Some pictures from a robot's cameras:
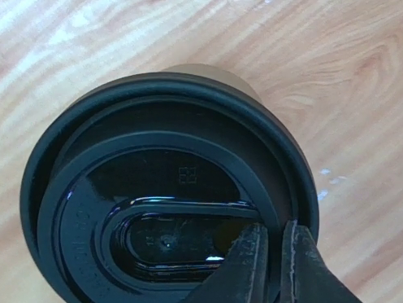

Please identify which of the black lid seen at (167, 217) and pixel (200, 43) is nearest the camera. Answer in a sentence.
Comparing how far the black lid seen at (167, 217) and pixel (200, 43) are from the camera, the nearer is the black lid seen at (167, 217).
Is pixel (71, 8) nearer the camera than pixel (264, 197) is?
no
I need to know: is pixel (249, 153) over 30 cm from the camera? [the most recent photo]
no
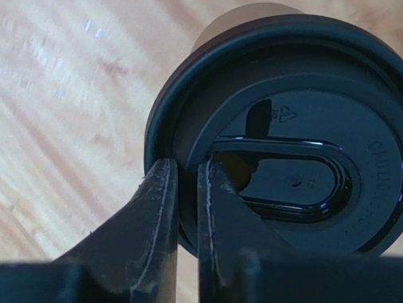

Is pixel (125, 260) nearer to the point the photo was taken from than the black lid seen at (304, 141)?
yes
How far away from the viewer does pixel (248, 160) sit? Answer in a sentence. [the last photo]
The camera is separated from pixel (248, 160) by 14.4 cm.
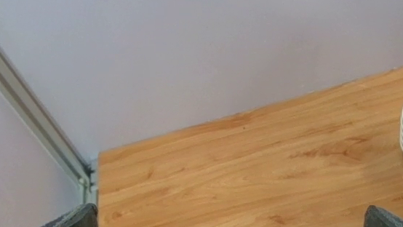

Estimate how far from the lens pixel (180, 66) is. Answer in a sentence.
Relative to the camera, pixel (180, 66) sits at a depth of 78.8 cm.
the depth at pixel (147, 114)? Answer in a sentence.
From where the picture was taken, pixel (147, 114) is about 85.2 cm away.
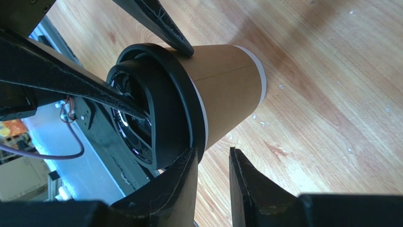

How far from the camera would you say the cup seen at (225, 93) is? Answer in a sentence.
Measured from the camera, the cup seen at (225, 93) is 16.8 cm away.
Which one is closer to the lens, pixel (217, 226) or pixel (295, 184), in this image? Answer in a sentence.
Weighing pixel (217, 226) against pixel (295, 184) for camera distance, the nearer is pixel (295, 184).
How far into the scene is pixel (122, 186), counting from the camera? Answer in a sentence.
Measured from the camera, pixel (122, 186) is 50.8 cm away.
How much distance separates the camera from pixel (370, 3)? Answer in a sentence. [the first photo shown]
Pixel (370, 3) has a depth from the camera of 24.2 cm.
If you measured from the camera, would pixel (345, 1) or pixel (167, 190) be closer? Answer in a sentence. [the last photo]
Of pixel (345, 1) and pixel (167, 190), nearest the camera position is pixel (167, 190).
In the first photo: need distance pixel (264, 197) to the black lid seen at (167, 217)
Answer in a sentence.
The distance from pixel (264, 197) to the black lid seen at (167, 217) is 2.8 cm.
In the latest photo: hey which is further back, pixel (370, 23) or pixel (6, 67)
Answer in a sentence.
Depth comparison of pixel (370, 23) and pixel (6, 67): the farther is pixel (370, 23).
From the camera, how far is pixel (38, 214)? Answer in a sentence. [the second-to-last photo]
The distance between the lens and pixel (38, 214) is 72.8 cm.
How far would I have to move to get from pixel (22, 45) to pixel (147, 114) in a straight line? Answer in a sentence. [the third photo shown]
The estimated distance from pixel (147, 114) to pixel (22, 45) is 23.3 cm.
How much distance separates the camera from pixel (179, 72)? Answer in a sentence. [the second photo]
The scene depth at pixel (179, 72) is 14.6 cm.
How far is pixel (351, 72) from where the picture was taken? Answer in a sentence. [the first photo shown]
Looking through the camera, pixel (351, 72) is about 25.1 cm away.
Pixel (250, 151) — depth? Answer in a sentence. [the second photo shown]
The distance from the camera to pixel (250, 151) comes out to 14.2 cm.
